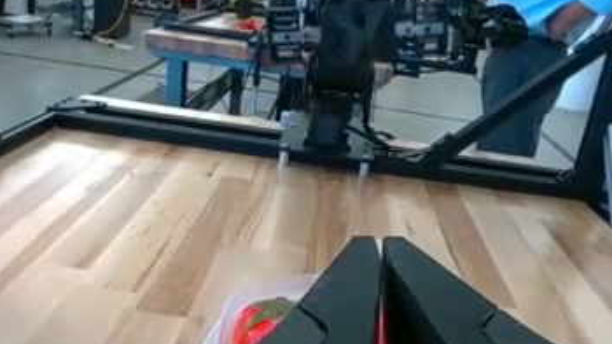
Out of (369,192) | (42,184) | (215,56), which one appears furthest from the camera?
(215,56)

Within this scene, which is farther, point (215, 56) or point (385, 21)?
point (215, 56)

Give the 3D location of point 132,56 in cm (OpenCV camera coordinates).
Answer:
(-141.9, -94.6, 471.7)

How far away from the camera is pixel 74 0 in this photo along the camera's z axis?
4933mm

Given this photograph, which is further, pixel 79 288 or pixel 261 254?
pixel 261 254

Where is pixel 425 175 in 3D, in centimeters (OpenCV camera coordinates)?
(16.5, 0.5, 76.9)

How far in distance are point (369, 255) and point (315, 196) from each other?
57.3cm

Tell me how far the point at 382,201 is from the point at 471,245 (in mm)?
130

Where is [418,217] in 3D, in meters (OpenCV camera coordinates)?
(0.131, 0.052, 0.646)

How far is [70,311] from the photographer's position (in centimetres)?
40.9

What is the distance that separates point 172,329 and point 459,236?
331 millimetres

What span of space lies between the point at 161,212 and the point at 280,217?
4.76 inches

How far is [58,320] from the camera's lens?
39.9 cm

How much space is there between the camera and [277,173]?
2.375 feet

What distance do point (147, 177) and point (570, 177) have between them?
55.6cm

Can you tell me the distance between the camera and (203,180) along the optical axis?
26.58 inches

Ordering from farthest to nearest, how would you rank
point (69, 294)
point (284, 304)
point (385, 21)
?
point (385, 21) → point (69, 294) → point (284, 304)

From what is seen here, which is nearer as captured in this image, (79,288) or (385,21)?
(79,288)

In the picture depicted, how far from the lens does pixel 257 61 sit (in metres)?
1.756

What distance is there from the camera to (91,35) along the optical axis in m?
5.029

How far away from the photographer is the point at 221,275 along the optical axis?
0.478m

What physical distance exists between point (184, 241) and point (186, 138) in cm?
28.4

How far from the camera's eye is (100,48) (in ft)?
15.894
